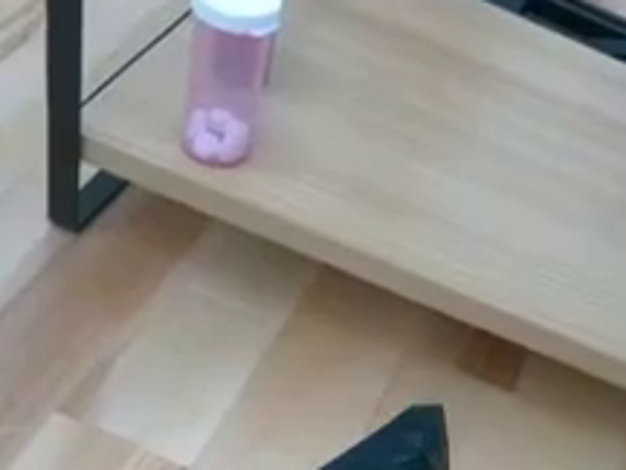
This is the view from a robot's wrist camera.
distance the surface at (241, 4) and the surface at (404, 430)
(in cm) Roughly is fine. About 22 centimetres.
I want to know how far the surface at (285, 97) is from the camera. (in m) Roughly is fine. About 0.37 metres.
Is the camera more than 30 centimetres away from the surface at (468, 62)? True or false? True.
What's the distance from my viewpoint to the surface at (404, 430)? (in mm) About 96 millimetres.
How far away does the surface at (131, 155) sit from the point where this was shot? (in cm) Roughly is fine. About 33 centimetres.
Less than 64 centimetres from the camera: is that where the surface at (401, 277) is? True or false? True.
